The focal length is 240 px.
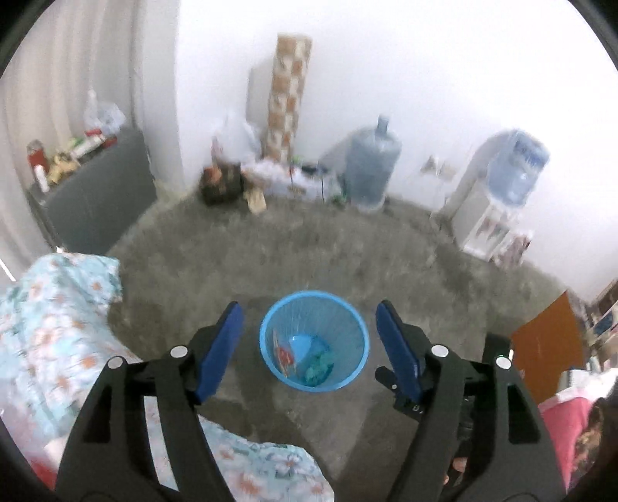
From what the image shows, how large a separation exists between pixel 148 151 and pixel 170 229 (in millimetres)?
501

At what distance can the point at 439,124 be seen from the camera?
1.006 metres

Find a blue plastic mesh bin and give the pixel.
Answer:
(357, 340)

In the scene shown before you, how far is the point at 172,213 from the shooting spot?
100.2 cm

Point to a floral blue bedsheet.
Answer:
(58, 317)

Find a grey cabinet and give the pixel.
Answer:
[101, 201]

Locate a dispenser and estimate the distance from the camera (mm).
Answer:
(502, 193), 907 mm

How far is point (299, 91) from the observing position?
1.015 meters

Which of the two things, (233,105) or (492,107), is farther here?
(233,105)

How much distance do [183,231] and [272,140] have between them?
0.670 m

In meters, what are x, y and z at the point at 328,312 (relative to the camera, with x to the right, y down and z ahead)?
(0.049, 0.181, 0.624)

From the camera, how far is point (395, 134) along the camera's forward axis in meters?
1.137

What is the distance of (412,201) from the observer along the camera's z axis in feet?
4.567

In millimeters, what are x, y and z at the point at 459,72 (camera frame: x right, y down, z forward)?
(745, -870, 769)

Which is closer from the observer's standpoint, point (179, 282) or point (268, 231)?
point (179, 282)

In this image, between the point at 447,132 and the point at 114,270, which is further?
the point at 447,132

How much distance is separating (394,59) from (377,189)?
72.6 cm

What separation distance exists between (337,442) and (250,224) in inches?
36.24

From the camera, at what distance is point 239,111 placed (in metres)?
1.224

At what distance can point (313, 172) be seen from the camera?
1.232 metres

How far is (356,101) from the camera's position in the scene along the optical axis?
1.076 meters
